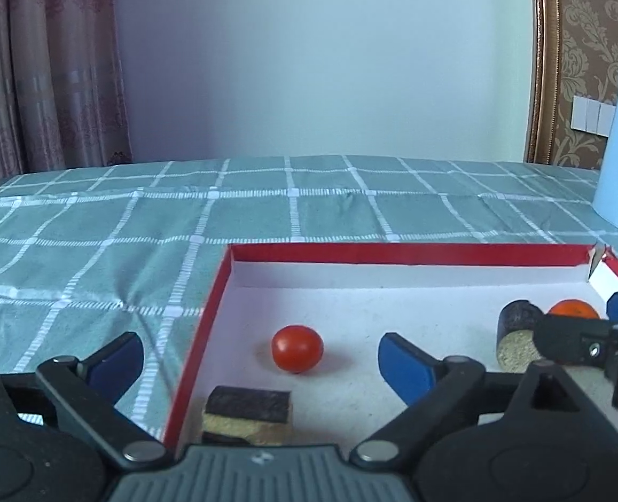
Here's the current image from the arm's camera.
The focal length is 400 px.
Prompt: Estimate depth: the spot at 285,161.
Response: 57.9 cm

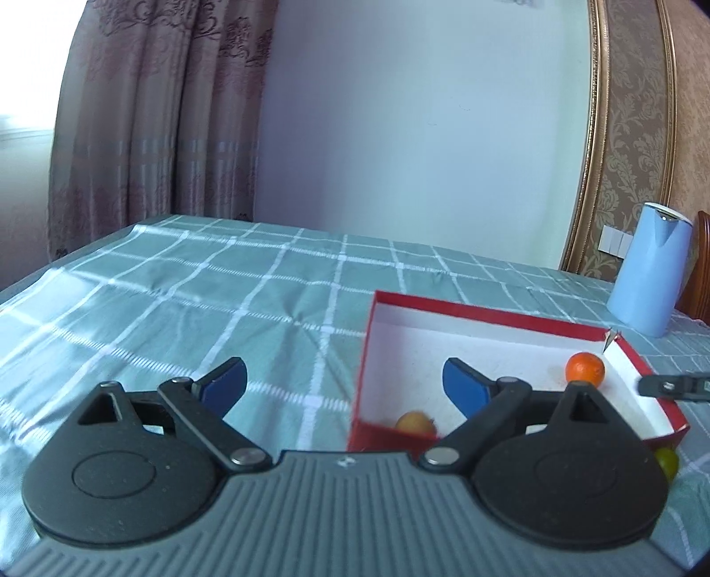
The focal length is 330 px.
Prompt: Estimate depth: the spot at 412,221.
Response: 117.7 cm

